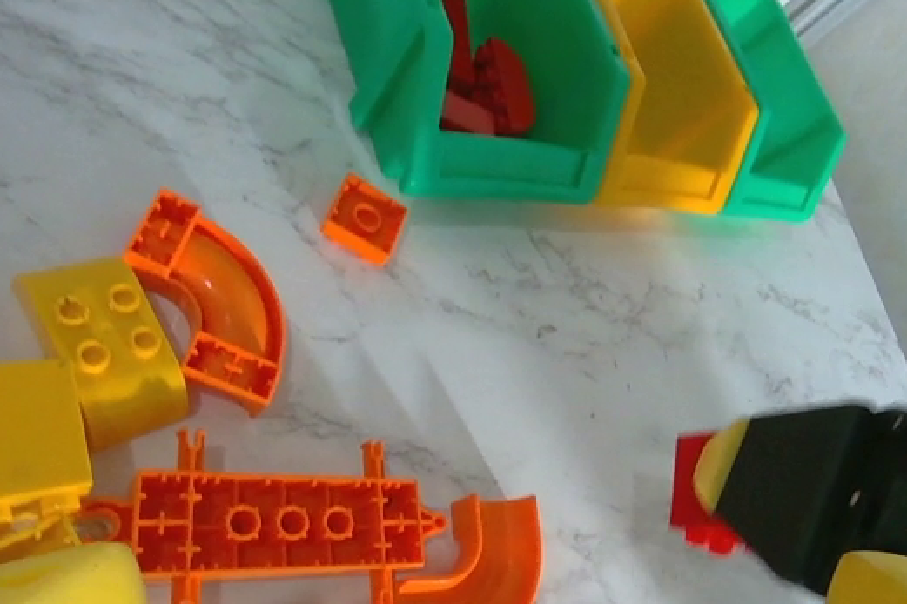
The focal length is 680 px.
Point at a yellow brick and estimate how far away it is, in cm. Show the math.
Position in the image: (91, 312)
Opposite edges: (69, 266), (148, 431)
Size in the image = √((148 − 69)² + (431 − 266)²) = 183 px
Actual size ≈ 6.1 cm
Depth = focal length × actual size ÷ size in the image = 680 × 6.1 ÷ 183 = 22.7 cm
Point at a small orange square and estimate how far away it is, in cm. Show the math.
Position in the image: (366, 218)
Opposite edges: (332, 203), (398, 236)
Size in the image = √((398 − 332)² + (236 − 203)²) = 74 px
Actual size ≈ 3.2 cm
Depth = focal length × actual size ÷ size in the image = 680 × 3.2 ÷ 74 = 29.4 cm
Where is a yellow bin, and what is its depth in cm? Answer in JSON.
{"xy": [692, 112], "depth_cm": 44.2}
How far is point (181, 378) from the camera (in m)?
0.226
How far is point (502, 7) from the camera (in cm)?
39.5
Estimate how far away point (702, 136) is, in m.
0.438
